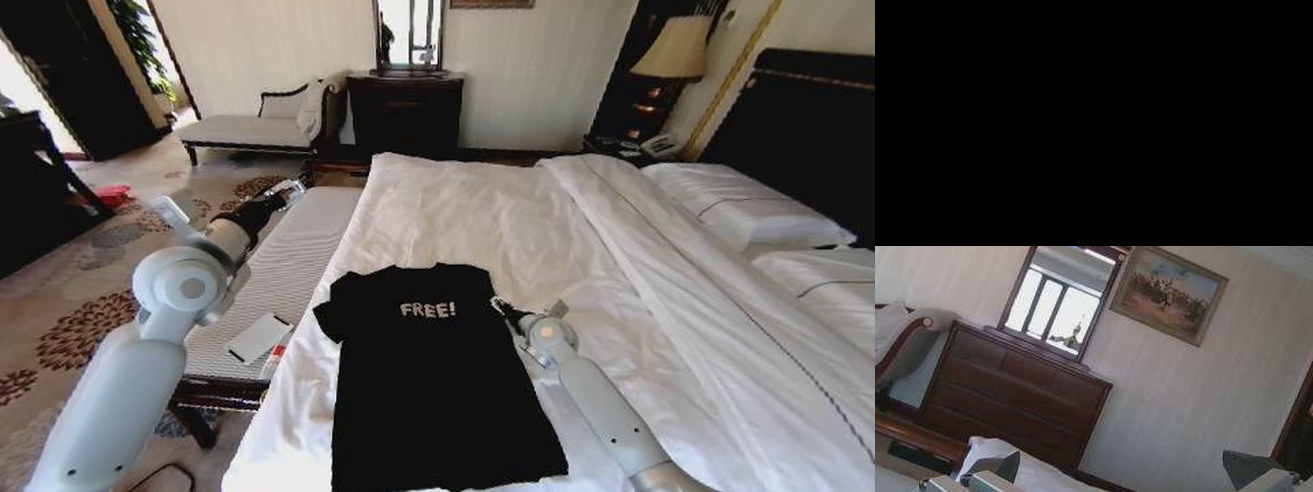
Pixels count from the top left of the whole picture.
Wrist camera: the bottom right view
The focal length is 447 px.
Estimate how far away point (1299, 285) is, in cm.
363.4
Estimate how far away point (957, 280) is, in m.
3.361
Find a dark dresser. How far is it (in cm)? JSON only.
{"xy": [1017, 403], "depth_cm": 301.7}
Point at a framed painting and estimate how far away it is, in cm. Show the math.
Position in the image: (1167, 292)
Opposite edges: (1124, 273), (1212, 312)
Span in the image = √((1212 − 1124)² + (312 − 273)²) = 96 px
True span ≈ 78.2 cm
Distance = focal length × true span / span in the image = 447 × 78.2 / 96 = 364.1 cm
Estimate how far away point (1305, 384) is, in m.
3.595
